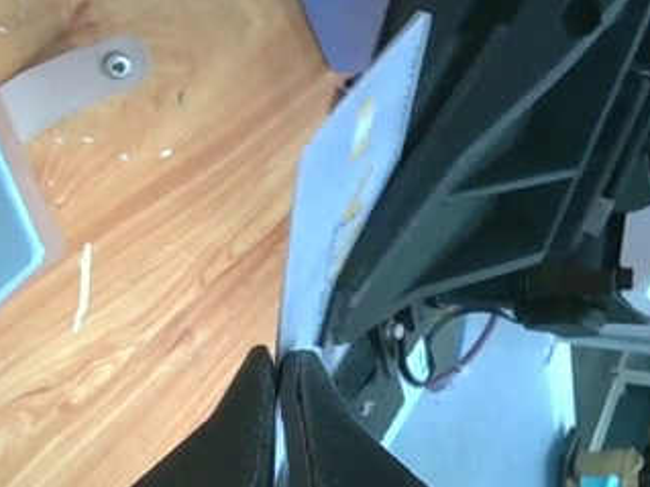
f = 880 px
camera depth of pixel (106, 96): 34 centimetres
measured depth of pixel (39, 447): 32 centimetres
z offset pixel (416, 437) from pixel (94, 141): 30 centimetres
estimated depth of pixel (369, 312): 18 centimetres
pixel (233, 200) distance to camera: 42 centimetres
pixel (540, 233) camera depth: 22 centimetres
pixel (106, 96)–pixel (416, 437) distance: 39 centimetres
